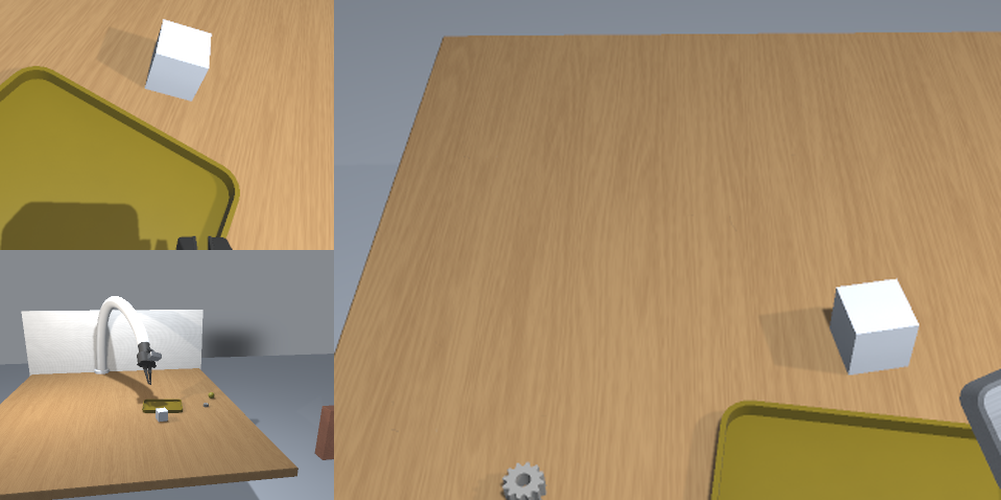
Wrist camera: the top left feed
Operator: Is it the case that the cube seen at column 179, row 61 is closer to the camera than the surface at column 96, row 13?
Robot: yes
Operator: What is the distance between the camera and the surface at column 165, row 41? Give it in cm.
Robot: about 23.9 centimetres
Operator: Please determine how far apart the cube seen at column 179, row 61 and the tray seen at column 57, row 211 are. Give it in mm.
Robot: about 125 millimetres
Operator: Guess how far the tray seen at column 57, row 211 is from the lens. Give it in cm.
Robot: about 19.1 centimetres
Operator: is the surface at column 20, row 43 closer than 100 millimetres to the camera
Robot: no
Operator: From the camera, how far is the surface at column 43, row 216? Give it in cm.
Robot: about 18.8 centimetres
